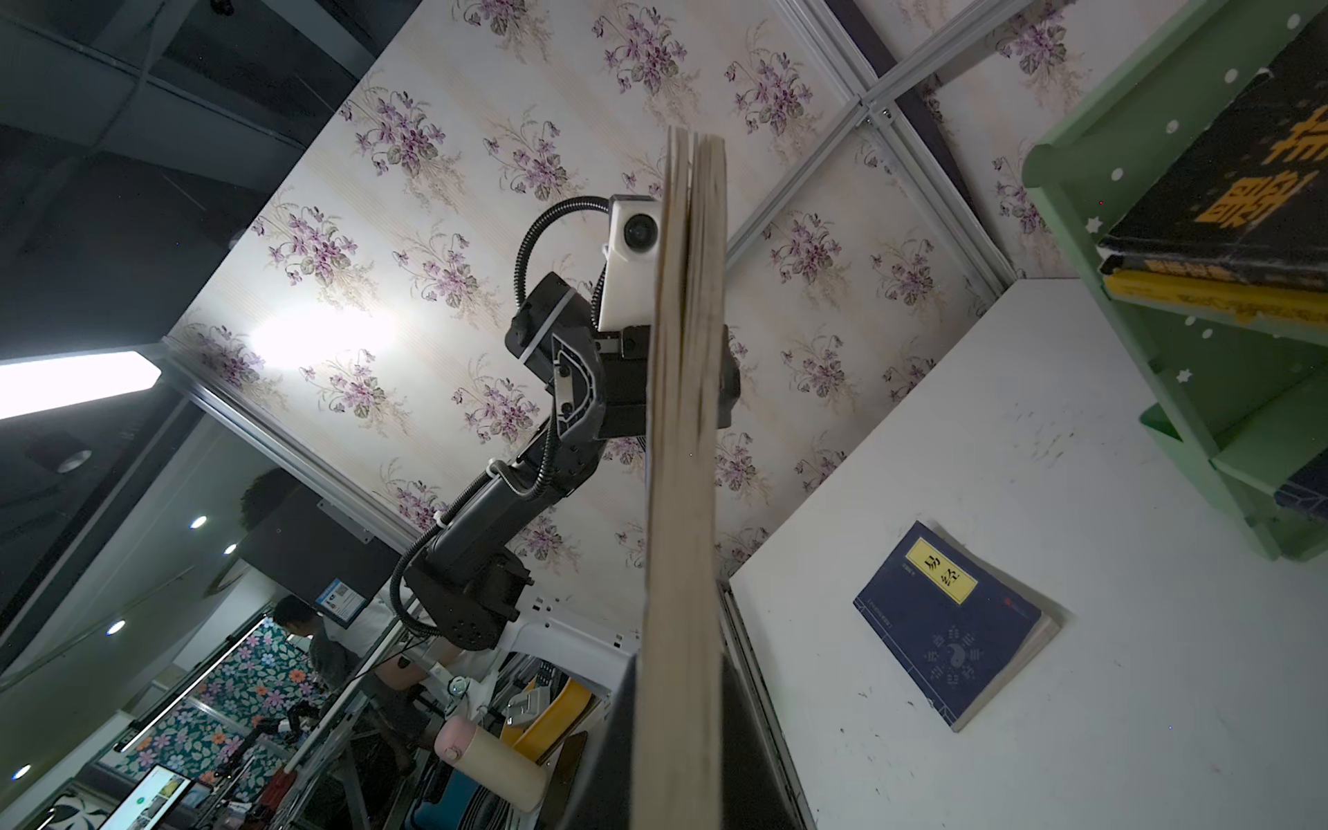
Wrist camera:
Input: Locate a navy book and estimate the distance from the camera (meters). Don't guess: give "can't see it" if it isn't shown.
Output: <948, 618>, 0.498 metres
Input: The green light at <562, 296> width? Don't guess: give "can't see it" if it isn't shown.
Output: can't see it
